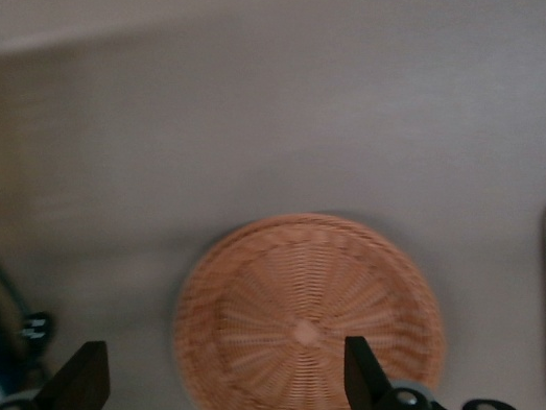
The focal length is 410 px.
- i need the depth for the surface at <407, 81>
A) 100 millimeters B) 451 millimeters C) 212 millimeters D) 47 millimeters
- B) 451 millimeters
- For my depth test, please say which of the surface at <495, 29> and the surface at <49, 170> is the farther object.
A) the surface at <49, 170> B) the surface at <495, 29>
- A) the surface at <49, 170>
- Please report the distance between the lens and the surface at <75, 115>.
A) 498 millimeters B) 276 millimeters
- A) 498 millimeters
